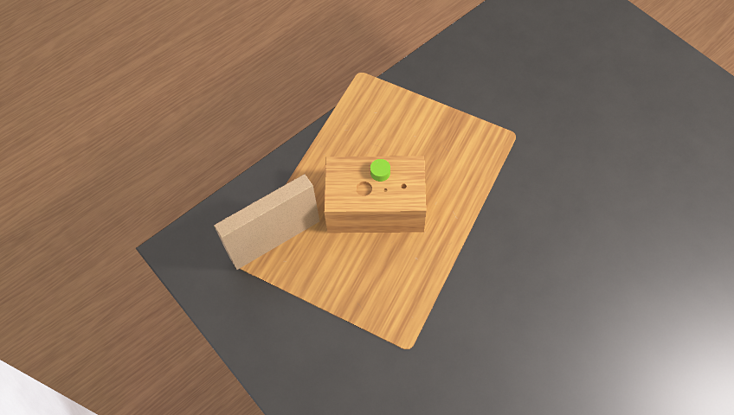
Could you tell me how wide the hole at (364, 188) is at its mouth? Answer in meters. about 0.021 m
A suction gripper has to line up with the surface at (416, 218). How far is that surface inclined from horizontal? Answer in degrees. about 90°
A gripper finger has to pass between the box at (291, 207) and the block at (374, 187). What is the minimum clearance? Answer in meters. about 0.011 m
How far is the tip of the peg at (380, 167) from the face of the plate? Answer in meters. about 0.014 m
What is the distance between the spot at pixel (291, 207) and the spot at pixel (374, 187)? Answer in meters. about 0.112 m
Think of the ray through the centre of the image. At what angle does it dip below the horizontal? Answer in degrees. about 63°
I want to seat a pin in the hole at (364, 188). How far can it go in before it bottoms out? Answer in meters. about 0.007 m
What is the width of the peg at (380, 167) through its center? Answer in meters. about 0.026 m
